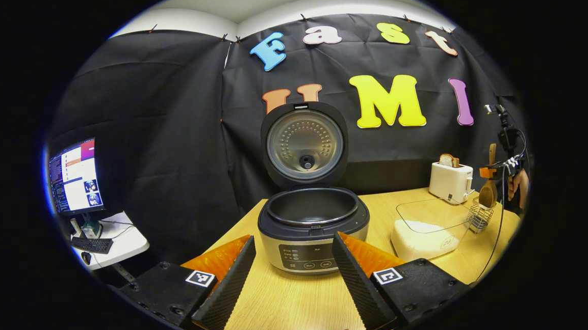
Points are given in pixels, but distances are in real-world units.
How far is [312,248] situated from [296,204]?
177 mm

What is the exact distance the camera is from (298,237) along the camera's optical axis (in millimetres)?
226

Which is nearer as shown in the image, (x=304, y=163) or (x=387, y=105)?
(x=304, y=163)

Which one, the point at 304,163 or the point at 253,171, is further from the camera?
the point at 253,171

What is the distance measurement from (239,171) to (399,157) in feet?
2.722

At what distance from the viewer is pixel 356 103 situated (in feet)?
2.086

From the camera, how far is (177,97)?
0.602 m

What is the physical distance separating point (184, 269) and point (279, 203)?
31.2 centimetres

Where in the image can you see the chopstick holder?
(479,217)

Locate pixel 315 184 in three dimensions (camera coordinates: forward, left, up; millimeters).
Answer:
(425, -58, -59)

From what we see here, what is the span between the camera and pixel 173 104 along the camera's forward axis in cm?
59.4

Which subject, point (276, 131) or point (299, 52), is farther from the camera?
point (299, 52)

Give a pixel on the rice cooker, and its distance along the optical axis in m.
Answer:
[312, 223], 0.246 m

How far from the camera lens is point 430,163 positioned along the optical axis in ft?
1.829

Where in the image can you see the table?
[286, 310]

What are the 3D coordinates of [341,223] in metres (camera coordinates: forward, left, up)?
(0.239, -0.077, -0.108)

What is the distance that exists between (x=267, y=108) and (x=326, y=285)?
858 mm

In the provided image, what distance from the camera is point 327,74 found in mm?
676

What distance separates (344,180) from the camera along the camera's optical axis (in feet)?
2.320

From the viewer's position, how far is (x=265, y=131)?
1.298 ft
